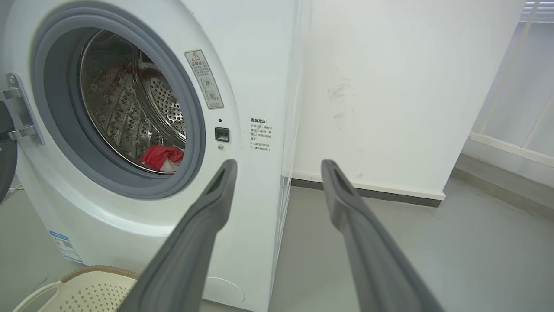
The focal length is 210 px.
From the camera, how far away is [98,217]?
463 millimetres

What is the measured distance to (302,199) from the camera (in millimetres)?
975

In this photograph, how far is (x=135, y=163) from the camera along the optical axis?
1.695ft

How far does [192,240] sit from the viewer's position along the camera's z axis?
7.0 centimetres

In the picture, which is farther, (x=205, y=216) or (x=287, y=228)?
(x=287, y=228)

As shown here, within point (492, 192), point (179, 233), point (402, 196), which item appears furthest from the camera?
point (492, 192)

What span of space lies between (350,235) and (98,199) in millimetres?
578

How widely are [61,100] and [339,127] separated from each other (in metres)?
0.854

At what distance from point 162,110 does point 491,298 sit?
1224 millimetres

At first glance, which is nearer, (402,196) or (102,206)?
(102,206)

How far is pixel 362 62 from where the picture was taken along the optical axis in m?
0.784

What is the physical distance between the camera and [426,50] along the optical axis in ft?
2.400

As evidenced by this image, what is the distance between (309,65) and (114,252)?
845 millimetres

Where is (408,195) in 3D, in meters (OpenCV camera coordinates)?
(0.596, 0.189, 0.947)

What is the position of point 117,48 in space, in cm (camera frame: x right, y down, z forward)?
(-46.3, -30.6, 60.8)

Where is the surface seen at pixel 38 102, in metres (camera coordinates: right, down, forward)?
(-0.444, -0.094, 0.376)

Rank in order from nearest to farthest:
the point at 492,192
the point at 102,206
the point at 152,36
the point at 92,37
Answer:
the point at 152,36
the point at 92,37
the point at 102,206
the point at 492,192

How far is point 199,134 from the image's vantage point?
13.49 inches

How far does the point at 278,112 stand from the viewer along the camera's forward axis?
28.6cm

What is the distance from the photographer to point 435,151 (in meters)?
0.866

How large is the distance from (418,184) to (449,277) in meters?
0.396

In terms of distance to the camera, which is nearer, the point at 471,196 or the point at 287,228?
the point at 287,228

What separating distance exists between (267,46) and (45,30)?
36.4cm
